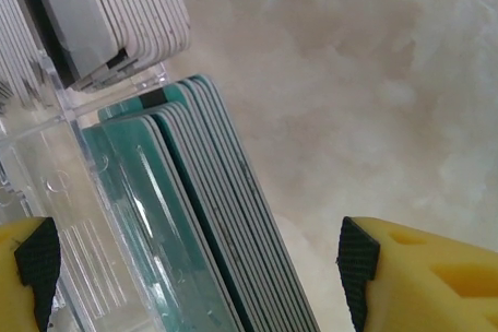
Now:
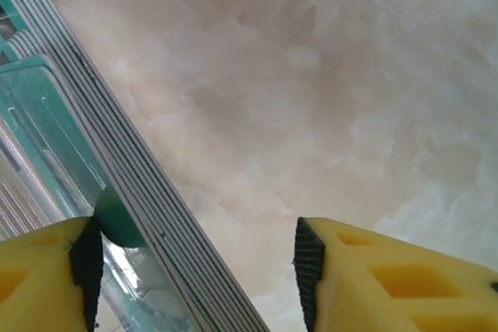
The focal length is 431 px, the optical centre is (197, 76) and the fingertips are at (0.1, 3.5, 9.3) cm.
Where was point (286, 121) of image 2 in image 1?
[376, 157]
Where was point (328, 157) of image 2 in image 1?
[415, 198]
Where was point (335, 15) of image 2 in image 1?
[434, 52]
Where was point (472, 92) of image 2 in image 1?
out of view
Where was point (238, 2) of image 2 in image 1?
[338, 32]
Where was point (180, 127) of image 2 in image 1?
[270, 153]
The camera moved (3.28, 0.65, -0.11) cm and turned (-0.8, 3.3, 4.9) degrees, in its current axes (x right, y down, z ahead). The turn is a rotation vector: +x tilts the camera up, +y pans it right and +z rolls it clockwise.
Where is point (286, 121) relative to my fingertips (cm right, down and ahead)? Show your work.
Match in image 1: (376, 157)
Lens distortion: small
Corrected for the turn = (376, 157) rotated by (0.8, -3.3, -4.9) degrees = (353, 135)
Shift in x = 353 - 286 = 67 px
Pixels from centre = 353 - 197 = 156 px
Depth = (focal length × move right - pixels from centre × move ahead) / shift = (431 × 3.28 - 156 × (-0.11)) / 67 = (1413.68 - (-17.16)) / 67 = 1430.84 / 67 = 21.4 cm
Right of the camera = (x - centre x) × depth / focal length = (286 - 197) × 21.4 / 431 = 4.4 cm
Down from the camera = (y - centre y) × depth / focal length = (121 - 76) × 21.4 / 431 = 2.2 cm
Offset = (right, down, depth) - fingertips = (4.4, 2.2, 21.4) - (0.1, 3.5, 9.3) = (4.3, -1.3, 12.1) cm
Would closing now pinch that exact spot? no
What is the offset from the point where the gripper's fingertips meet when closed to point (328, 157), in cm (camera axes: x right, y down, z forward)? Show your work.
Match in image 1: (415, 198)
Lens distortion: small
Corrected for the turn = (415, 198) rotated by (0.8, -3.3, -4.9) degrees = (393, 171)
Shift in x = 393 - 328 = 65 px
Pixels from centre = 393 - 197 = 196 px
Depth = (focal length × move right - pixels from centre × move ahead) / shift = (431 × 3.28 - 196 × (-0.11)) / 65 = (1413.68 - (-21.56)) / 65 = 1435.24 / 65 = 22.1 cm
Right of the camera = (x - centre x) × depth / focal length = (328 - 197) × 22.1 / 431 = 6.7 cm
Down from the camera = (y - centre y) × depth / focal length = (157 - 76) × 22.1 / 431 = 4.2 cm
Offset = (right, down, depth) - fingertips = (6.7, 4.2, 22.1) - (0.1, 3.5, 9.3) = (6.6, 0.7, 12.8) cm
Would closing now pinch that exact spot? no
